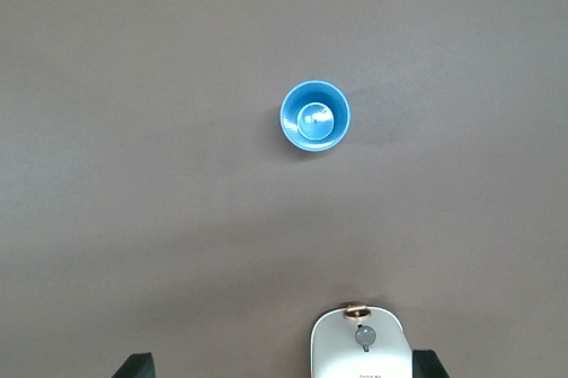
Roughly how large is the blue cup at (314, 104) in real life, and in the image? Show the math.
True span ~ 8.8 cm
Opposite edges: (314, 80), (314, 151)
Span in the image = 151 - 80 = 71 px
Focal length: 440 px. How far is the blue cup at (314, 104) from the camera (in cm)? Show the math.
Depth = focal length * true span / span in the image = 440 * 8.8 / 71 = 54.5 cm
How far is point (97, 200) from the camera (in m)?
0.638
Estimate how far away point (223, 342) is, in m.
0.661
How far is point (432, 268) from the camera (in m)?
0.639
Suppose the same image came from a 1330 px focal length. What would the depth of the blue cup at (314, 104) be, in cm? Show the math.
Depth = focal length * true span / span in the image = 1330 * 8.8 / 71 = 164.8 cm
